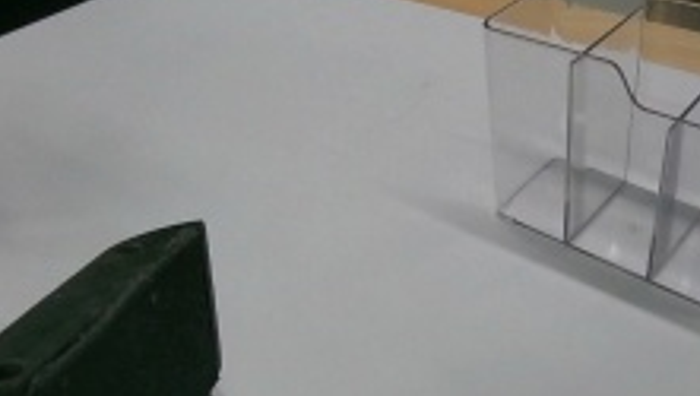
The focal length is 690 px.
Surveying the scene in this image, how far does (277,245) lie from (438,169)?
94 mm

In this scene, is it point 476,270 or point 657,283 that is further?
point 476,270

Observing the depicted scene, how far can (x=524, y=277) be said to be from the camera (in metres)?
0.295

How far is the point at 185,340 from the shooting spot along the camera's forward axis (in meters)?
0.085

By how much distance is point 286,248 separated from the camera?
0.338 meters

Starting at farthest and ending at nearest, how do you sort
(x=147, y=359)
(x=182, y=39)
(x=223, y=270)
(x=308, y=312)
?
(x=182, y=39), (x=223, y=270), (x=308, y=312), (x=147, y=359)

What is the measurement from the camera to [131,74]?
0.512m

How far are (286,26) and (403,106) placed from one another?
0.157m

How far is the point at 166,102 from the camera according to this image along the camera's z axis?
47.1cm

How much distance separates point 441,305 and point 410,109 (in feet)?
0.531

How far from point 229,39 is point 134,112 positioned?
10.4cm

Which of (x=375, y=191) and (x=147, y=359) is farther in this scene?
(x=375, y=191)

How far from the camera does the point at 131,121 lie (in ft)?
1.503

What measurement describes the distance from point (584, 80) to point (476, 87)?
0.182m

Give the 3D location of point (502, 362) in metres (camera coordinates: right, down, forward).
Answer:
(0.059, 0.064, 0.261)

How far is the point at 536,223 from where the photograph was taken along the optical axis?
311 millimetres

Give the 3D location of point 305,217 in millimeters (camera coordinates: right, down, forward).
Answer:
(-21, 10, 354)

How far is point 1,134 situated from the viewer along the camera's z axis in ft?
1.543

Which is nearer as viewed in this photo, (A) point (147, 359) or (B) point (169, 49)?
(A) point (147, 359)

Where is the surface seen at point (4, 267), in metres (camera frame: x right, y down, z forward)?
(-0.165, 0.034, 0.364)

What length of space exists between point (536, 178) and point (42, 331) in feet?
0.827

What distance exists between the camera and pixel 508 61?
26.9 cm

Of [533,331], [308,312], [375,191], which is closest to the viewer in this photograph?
[533,331]
